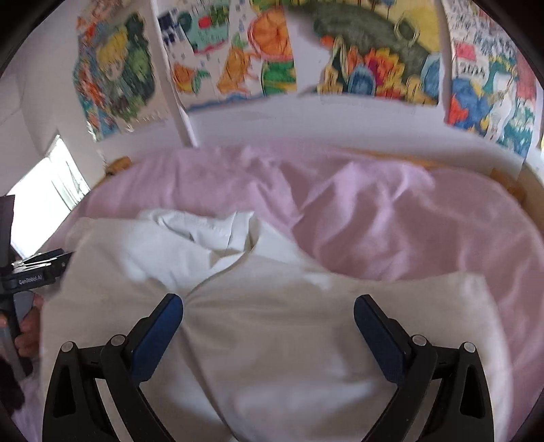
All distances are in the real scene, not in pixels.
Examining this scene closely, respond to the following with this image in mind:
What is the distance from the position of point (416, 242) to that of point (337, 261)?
0.087m

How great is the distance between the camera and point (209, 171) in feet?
0.980

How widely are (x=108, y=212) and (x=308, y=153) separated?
13.82 inches

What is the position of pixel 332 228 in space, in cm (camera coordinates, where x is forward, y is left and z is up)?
(22.2, -7.0, 0.6)

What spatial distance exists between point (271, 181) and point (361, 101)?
0.215 metres

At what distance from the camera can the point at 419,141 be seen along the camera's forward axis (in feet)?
0.884

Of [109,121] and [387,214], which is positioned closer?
[387,214]

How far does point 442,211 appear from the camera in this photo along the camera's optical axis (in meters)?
0.178

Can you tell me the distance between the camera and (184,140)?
0.446 meters

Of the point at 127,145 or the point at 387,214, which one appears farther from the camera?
the point at 127,145

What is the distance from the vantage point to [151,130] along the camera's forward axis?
0.444 m

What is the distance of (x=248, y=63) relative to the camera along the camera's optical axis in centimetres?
27.1

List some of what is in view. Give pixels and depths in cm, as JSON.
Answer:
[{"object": "white wall", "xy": [310, 62], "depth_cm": 24.8}]

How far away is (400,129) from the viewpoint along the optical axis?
274 mm

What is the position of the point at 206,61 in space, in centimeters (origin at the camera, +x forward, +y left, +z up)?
(27.9, 11.9, 33.2)

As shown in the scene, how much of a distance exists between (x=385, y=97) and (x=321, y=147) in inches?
5.88

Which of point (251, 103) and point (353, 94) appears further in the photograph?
point (251, 103)

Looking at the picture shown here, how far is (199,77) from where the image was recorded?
306 millimetres
